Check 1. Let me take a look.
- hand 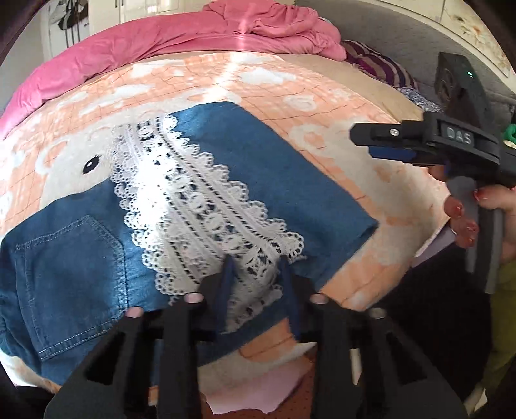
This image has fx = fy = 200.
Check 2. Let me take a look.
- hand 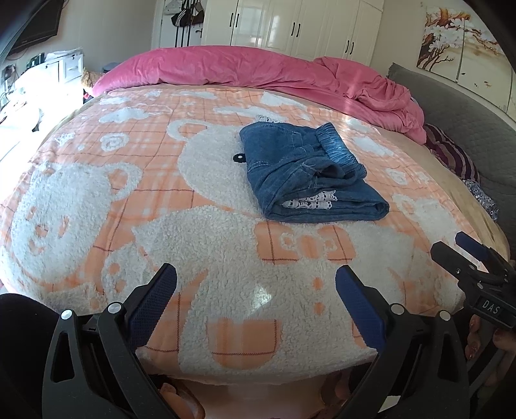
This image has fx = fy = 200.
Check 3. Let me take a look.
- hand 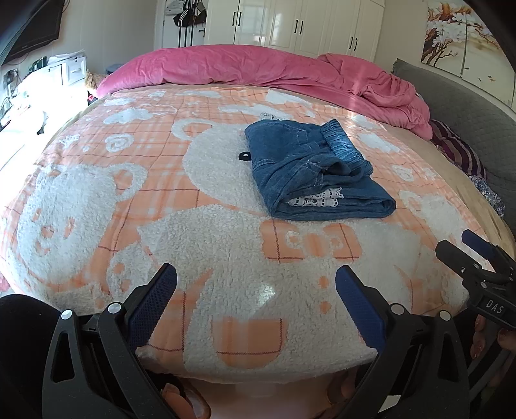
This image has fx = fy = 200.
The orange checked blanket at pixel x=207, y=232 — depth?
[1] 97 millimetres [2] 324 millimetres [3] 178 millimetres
3
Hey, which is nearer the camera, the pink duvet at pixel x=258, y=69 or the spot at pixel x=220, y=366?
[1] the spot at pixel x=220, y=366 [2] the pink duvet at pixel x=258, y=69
1
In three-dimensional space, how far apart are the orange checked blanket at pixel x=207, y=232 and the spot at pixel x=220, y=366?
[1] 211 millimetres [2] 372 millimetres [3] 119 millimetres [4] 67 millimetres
3
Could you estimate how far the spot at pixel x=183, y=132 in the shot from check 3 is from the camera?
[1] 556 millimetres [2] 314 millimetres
2
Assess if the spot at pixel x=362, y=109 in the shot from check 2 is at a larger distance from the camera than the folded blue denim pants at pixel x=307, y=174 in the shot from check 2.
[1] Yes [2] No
1
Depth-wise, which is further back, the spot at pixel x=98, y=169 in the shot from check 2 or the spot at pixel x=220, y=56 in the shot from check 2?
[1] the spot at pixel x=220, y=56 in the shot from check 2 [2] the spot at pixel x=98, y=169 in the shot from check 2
1
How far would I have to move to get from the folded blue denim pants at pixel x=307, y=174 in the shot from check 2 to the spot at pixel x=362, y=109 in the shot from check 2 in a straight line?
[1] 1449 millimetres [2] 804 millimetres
2
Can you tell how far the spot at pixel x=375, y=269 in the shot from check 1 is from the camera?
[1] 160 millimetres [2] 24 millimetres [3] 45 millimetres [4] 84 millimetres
1
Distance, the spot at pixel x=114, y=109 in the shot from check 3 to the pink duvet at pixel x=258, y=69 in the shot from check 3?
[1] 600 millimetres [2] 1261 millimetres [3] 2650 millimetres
1
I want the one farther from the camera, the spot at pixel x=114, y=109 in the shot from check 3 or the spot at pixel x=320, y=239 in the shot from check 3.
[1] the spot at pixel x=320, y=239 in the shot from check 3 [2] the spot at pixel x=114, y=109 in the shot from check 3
2
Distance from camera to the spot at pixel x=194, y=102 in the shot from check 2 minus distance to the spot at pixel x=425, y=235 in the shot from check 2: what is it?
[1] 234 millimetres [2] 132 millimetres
1
